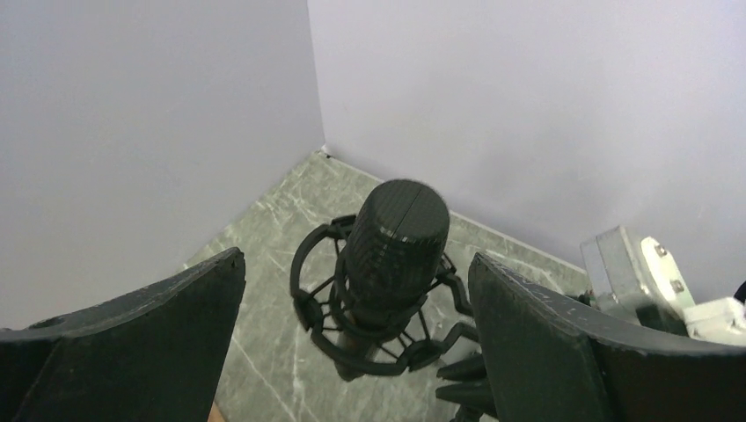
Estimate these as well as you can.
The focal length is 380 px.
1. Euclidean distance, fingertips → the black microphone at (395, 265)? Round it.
0.02 m
